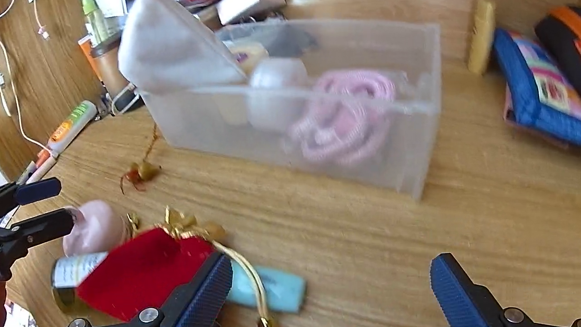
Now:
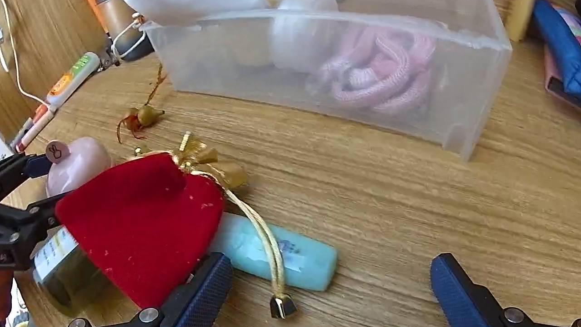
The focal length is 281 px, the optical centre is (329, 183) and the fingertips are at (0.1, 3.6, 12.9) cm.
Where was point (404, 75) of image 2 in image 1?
[360, 133]
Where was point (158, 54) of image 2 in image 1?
[152, 115]
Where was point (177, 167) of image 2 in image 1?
[169, 235]
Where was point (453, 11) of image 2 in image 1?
[414, 57]
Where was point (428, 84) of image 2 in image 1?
[384, 136]
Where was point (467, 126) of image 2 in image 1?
[415, 174]
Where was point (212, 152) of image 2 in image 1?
[193, 219]
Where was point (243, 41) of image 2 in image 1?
[225, 106]
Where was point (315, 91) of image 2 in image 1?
[288, 149]
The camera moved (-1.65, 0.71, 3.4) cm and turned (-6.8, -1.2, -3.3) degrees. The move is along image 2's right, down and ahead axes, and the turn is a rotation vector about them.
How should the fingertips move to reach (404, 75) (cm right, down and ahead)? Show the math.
Same point in image 1: (360, 133)
Lens distortion: too large to triangulate
Depth ≈ 13.3 cm
Right of the camera ≈ 3.8 cm
Down from the camera ≈ -5.5 cm
Offset = (right, down, depth) − fingertips = (3.8, -5.5, 13.3) − (0.1, 3.6, 12.9) = (3.7, -9.1, 0.4) cm
Between the fingers? no
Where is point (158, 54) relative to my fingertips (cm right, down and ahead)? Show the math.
Same point in image 1: (152, 115)
Lens distortion: too large to triangulate
Depth ≈ 19.0 cm
Right of the camera ≈ -14.7 cm
Down from the camera ≈ -11.1 cm
Offset = (right, down, depth) − fingertips = (-14.7, -11.1, 19.0) − (0.1, 3.6, 12.9) = (-14.8, -14.7, 6.1) cm
Between the fingers? no
